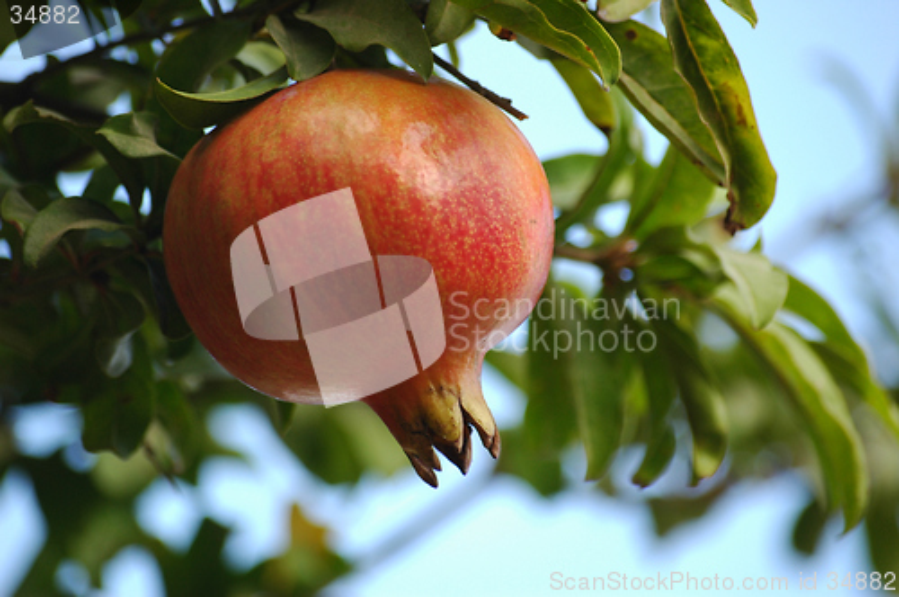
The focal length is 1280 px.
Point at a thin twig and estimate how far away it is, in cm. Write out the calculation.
Position in the image: (480, 89)
Opposite edges: (434, 58), (525, 119)
Apparent size = √((525 − 434)² + (119 − 58)²) = 110 px
True size ≈ 2.6 cm
Distance from the camera = focal length × true size ÷ apparent size = 1280 × 2.6 ÷ 110 = 30.3 cm
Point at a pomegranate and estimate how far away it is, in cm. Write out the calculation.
Position in the image: (401, 207)
Opposite edges: (200, 142), (527, 311)
Apparent size = √((527 − 200)² + (311 − 142)²) = 368 px
True size ≈ 7.6 cm
Distance from the camera = focal length × true size ÷ apparent size = 1280 × 7.6 ÷ 368 = 26.4 cm
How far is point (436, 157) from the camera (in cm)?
25.9
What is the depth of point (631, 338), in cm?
39.2
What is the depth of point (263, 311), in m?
0.265
